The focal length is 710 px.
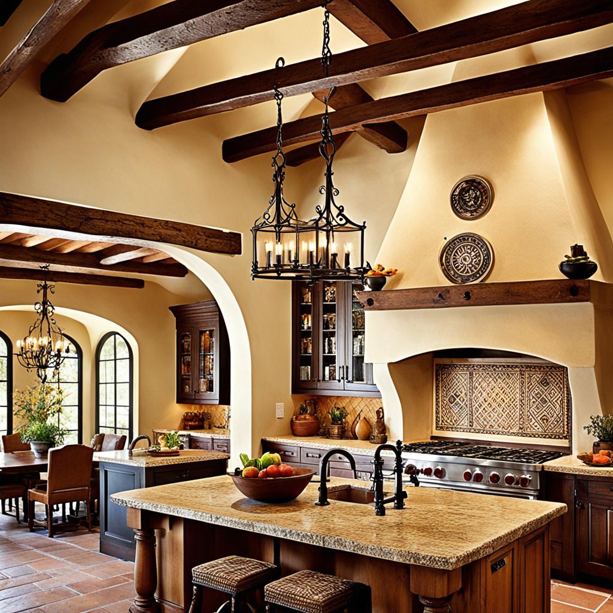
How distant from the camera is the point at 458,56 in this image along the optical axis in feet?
15.6

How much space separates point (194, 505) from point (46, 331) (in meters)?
7.81

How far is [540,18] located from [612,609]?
4.08 meters

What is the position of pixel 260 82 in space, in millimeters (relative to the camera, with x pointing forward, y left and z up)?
(5539, 363, 1749)

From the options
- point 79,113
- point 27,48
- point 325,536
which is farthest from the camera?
point 79,113

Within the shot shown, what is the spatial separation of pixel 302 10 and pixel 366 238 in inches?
147

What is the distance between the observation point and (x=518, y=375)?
6.81 metres

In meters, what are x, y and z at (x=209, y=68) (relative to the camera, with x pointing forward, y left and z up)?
(6.43, 0.88, 2.16)

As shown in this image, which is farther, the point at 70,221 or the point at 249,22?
the point at 70,221

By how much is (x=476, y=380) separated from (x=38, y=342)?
602 centimetres

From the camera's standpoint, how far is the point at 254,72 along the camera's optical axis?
253 inches

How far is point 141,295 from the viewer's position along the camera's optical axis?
1102 cm

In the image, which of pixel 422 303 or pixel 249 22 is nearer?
pixel 249 22

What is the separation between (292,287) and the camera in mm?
8414

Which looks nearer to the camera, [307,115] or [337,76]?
[337,76]

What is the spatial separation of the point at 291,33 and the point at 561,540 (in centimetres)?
480

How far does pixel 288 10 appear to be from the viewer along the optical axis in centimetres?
413

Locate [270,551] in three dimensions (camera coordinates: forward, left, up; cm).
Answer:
(434, 22, -150)

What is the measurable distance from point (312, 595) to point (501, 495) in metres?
2.95

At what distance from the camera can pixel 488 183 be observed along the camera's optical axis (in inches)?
248

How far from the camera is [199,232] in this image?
7141 mm

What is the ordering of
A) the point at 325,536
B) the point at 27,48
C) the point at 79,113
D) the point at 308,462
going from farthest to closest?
the point at 308,462, the point at 79,113, the point at 27,48, the point at 325,536

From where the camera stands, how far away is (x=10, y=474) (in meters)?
7.96
